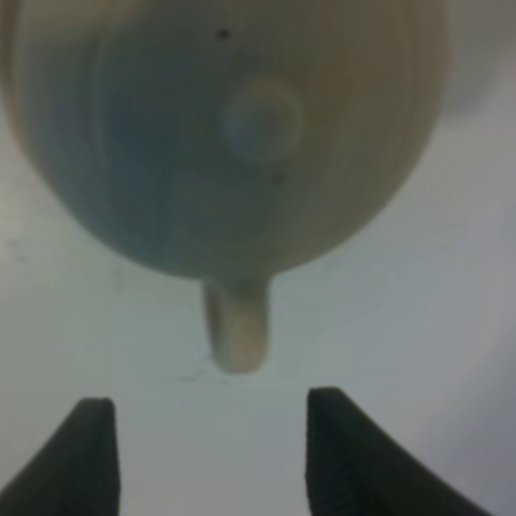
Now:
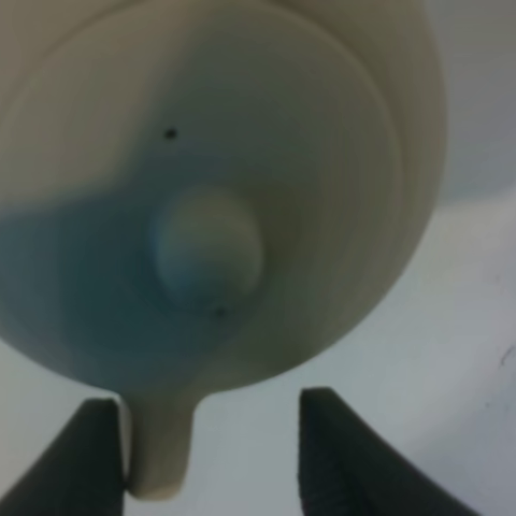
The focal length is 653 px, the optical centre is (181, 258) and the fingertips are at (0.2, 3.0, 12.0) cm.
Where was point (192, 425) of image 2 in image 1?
[267, 302]
